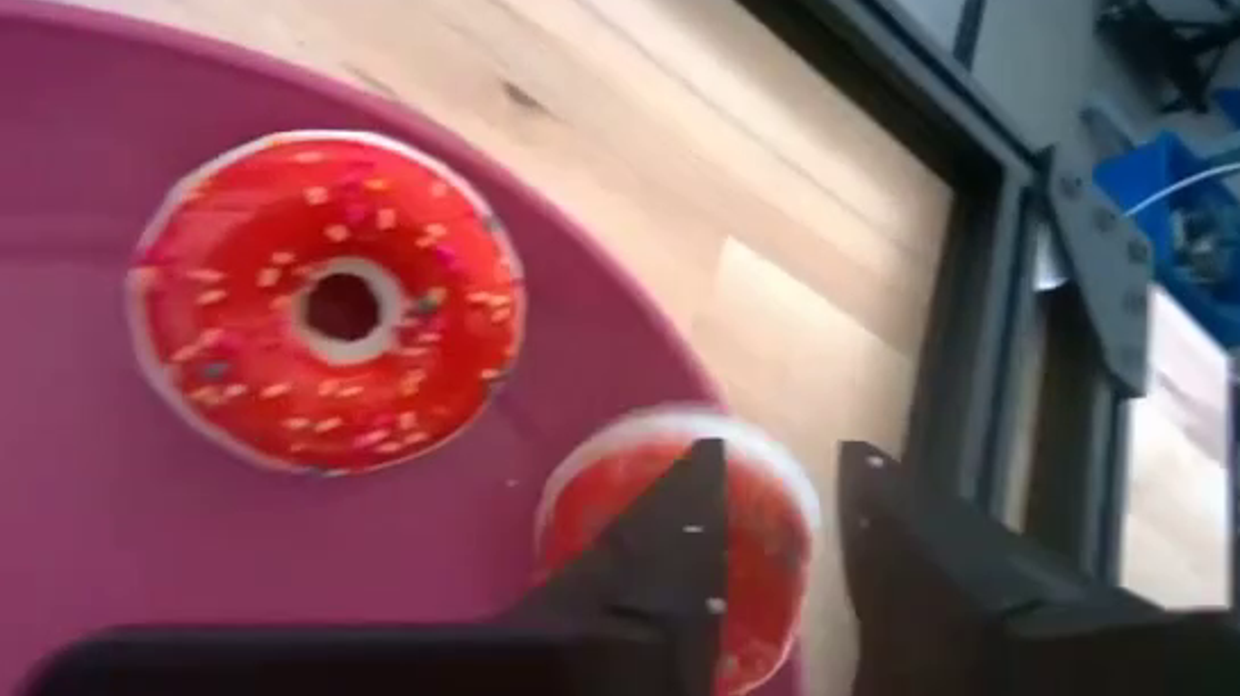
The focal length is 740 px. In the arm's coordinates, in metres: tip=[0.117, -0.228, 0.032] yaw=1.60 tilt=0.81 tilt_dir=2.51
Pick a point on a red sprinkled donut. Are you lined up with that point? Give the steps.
Red sprinkled donut: pixel (326, 335)
Spot straight below the gripper: (774, 475)
Error right in the picture ≈ -0.062 m
Error up in the picture ≈ 0.017 m
Picture right, in the arm's axes = (cos(yaw), sin(yaw)) = (cos(1.60), sin(1.60)) = (-0.029, 1.000)
Picture up, in the arm's axes = (-sin(yaw), cos(yaw)) = (-1.000, -0.029)
Move = error right × picture right + error up × picture up = -0.062 × (-0.029, 1.000) + 0.017 × (-1.000, -0.029) = (-0.015, -0.062) m
Goal = tip + move = (0.117, -0.228) + (-0.015, -0.062) = (0.102, -0.290) m
Length of the move = √((-0.015)² + (-0.062)²) = 0.064 m
Lined up (within 0.02 m)? 0.064 ≥ 0.02, so no
